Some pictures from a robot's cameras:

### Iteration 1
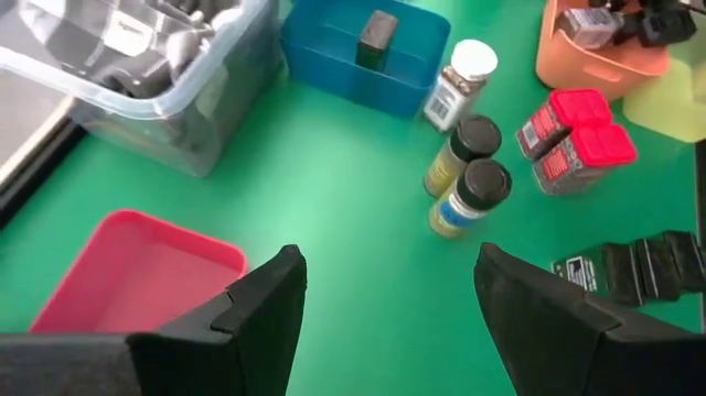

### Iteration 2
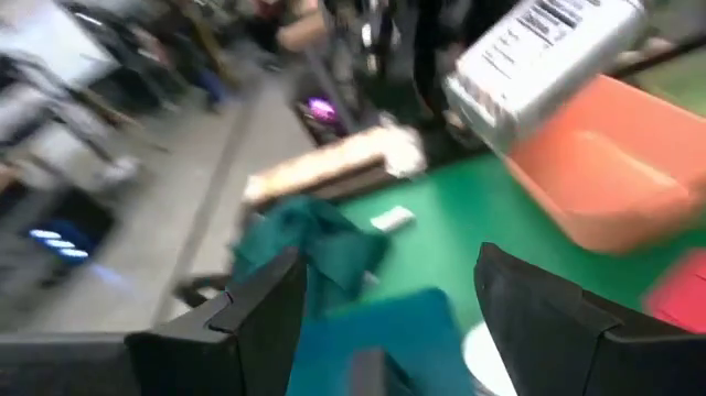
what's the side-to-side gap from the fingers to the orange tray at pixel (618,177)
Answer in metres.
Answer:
right by 0.288 m
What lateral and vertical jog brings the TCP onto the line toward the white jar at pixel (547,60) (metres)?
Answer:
right by 0.072 m and up by 0.061 m
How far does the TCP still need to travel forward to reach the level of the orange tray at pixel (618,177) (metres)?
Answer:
0.293 m
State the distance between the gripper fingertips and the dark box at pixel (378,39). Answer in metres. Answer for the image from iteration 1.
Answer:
0.341 m
